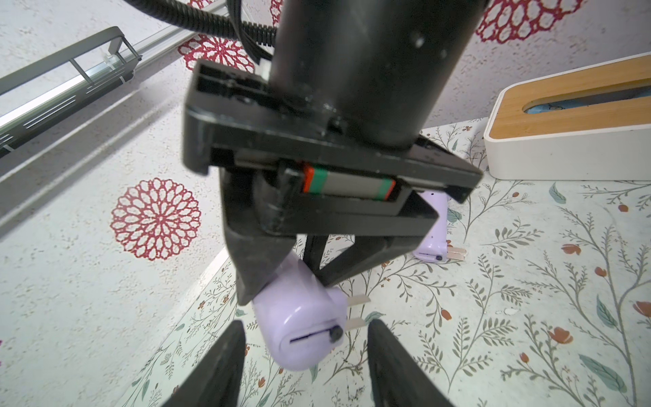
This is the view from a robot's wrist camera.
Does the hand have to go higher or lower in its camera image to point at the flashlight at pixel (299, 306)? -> Up
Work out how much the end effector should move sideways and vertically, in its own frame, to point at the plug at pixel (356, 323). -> 2.2 inches right, 6.4 inches down
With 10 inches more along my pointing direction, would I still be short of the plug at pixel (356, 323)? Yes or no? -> No
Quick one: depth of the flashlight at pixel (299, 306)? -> ~3.6 inches
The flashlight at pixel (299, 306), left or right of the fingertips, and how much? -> 0.2 inches left
